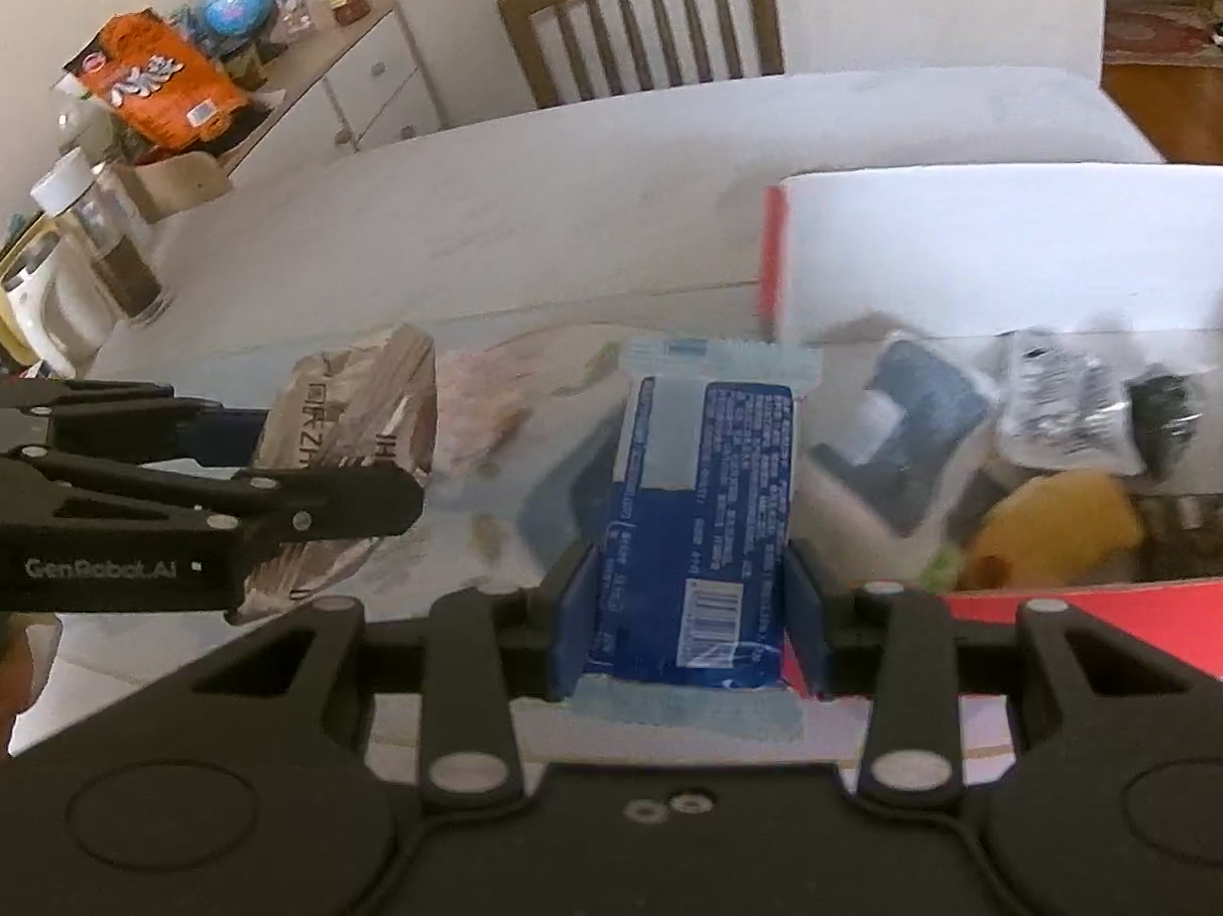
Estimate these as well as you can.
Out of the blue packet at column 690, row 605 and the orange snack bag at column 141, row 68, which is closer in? The blue packet.
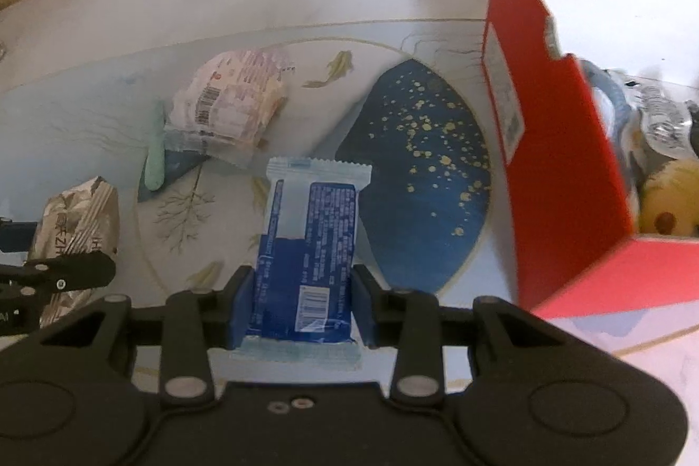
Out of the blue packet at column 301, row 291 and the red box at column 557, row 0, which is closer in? The blue packet.
